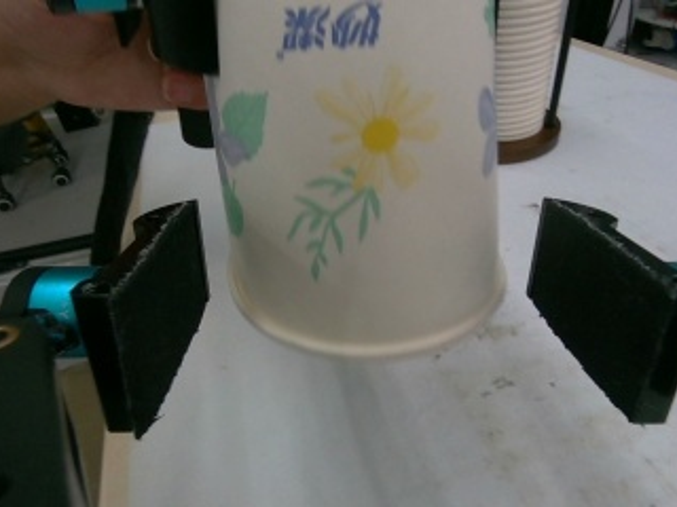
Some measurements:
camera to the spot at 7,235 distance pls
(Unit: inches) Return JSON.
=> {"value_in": 64.7}
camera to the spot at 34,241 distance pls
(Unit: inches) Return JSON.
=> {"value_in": 62.9}
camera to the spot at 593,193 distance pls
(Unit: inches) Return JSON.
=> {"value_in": 12.2}
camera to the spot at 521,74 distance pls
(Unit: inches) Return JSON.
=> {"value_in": 12.7}
